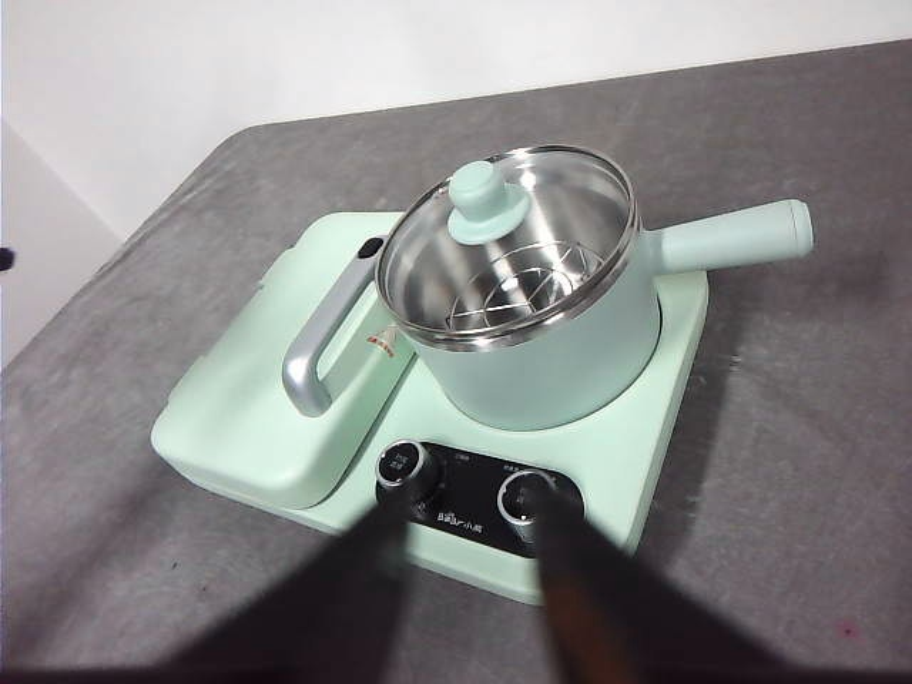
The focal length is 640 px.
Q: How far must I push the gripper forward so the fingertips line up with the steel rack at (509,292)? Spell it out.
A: twenty-five centimetres
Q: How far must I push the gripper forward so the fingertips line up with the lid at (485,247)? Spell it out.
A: twenty-six centimetres
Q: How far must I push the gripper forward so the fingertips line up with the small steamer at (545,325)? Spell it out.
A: twenty centimetres
